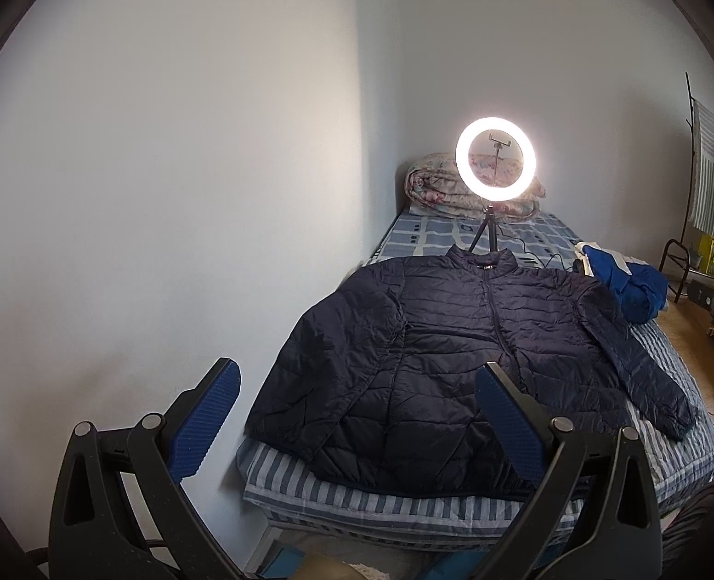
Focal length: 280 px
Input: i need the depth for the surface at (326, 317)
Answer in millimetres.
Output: 560mm.
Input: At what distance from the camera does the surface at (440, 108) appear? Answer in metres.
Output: 1.472m.
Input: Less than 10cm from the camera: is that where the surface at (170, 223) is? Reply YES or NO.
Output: NO.
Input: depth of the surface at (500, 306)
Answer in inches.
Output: 23.9in.
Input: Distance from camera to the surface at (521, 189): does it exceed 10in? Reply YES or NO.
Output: YES.
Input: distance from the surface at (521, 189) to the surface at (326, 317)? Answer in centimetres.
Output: 68.1cm.
